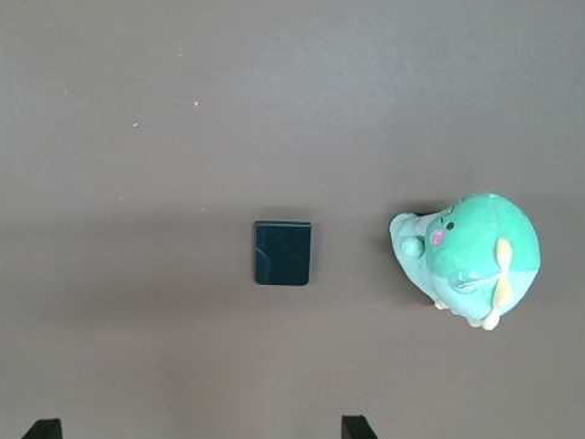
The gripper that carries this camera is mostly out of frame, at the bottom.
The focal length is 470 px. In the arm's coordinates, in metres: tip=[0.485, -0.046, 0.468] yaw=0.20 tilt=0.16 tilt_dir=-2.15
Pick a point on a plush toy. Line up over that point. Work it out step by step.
Plush toy: at (470, 254)
Where the gripper would land: (261, 217)
Offset right in the picture ≈ 0.202 m
Offset up in the picture ≈ -0.008 m
Picture right, in the arm's axes = (cos(yaw), sin(yaw)) = (cos(0.20), sin(0.20)) = (0.980, 0.199)
Picture up, in the arm's axes = (-sin(yaw), cos(yaw)) = (-0.199, 0.980)
Move = offset right × picture right + offset up × picture up = 0.202 × (0.980, 0.199) + (-0.008) × (-0.199, 0.980) = (0.200, 0.032) m
Goal = tip + move = (0.485, -0.046) + (0.200, 0.032) = (0.685, -0.014) m
Length of the move = √(0.200² + 0.032²) = 0.203 m
Lined up before the move (within 0.02 m)? 0.203 ≥ 0.02, so no
